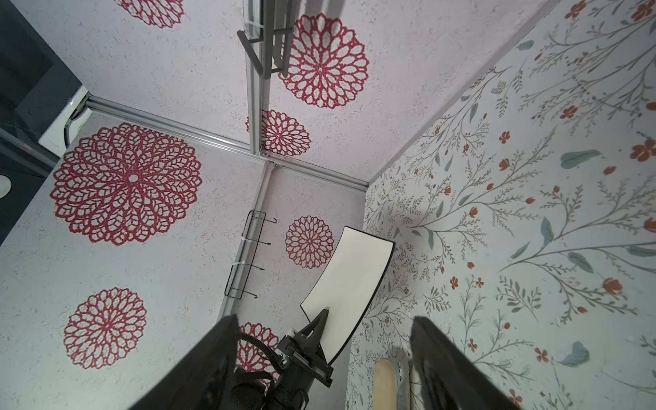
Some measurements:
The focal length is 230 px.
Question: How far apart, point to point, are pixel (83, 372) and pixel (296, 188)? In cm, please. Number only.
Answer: 69.4

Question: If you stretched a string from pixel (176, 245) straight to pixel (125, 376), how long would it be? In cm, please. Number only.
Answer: 30.5

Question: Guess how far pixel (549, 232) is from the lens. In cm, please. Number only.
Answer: 24.6

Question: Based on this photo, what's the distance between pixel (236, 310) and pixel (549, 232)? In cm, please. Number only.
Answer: 70.0

